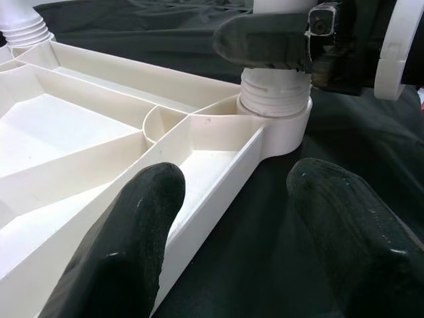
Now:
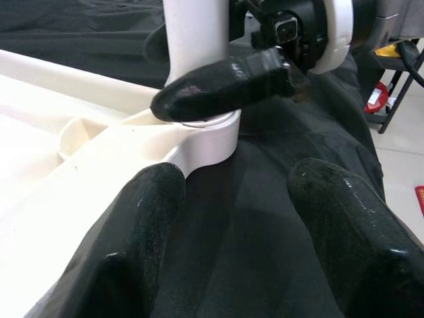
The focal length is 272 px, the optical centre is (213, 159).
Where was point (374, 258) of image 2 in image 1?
on the gripper
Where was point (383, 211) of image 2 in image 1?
on the gripper
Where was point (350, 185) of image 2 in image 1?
on the gripper
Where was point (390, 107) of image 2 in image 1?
out of view
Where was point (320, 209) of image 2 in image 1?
on the gripper
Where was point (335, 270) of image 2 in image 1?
on the gripper
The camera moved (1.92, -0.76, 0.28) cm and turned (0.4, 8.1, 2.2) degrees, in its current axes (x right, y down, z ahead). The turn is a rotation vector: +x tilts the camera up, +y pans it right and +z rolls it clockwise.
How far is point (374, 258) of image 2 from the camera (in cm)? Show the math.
Same point in image 1: it moves with the camera, so can't triangulate
Depth by eye ≈ 5.6 cm
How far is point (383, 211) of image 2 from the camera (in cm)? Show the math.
Same point in image 1: it moves with the camera, so can't triangulate
Depth by eye ≈ 6.3 cm
